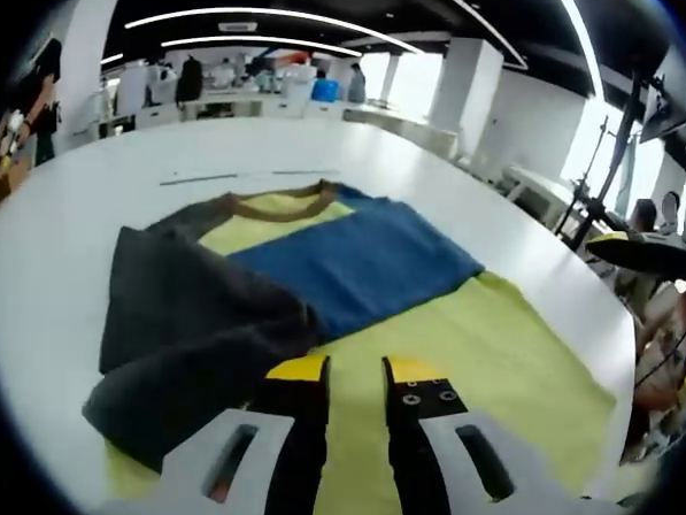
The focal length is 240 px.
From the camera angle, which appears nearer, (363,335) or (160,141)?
(363,335)

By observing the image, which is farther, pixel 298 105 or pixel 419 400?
pixel 298 105

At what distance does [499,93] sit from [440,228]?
5257mm

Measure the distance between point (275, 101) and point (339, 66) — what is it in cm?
440.2

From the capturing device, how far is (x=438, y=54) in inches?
136.32

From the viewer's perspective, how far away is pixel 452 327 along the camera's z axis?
167mm

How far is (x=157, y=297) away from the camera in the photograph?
0.131 meters

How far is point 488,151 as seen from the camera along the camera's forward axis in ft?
12.567

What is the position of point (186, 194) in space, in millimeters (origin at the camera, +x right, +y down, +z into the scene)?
(-195, -76, 251)

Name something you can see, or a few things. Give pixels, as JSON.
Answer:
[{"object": "white tabletop", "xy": [114, 167]}]

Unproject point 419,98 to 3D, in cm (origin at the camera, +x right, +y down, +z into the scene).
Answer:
(157.4, -332.8, 412.7)

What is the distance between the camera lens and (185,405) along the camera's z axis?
0.282ft

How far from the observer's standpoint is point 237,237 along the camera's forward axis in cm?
20.1

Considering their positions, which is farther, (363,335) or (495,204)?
(495,204)

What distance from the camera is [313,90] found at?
6.591 ft

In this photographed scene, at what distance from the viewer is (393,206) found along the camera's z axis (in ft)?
0.995

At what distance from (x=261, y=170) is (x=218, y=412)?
1.066 ft

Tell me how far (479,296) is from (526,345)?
0.221 ft
